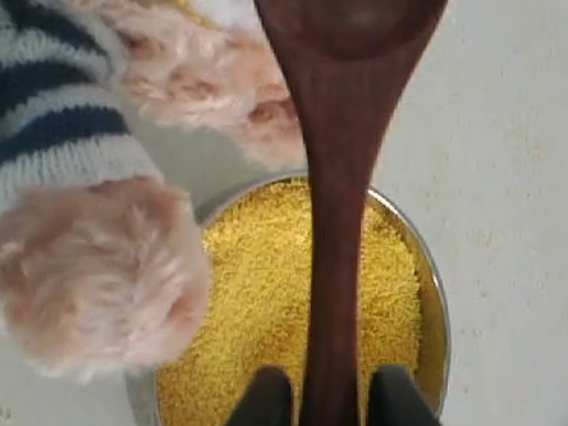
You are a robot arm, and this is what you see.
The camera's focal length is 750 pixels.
* **the wooden spoon at [340, 117] z-depth:** 11 cm
* **the surface at [352, 158]–the surface at [436, 201] distance:** 32 cm
* **sensor-to-surface at [436, 201] distance:** 42 cm
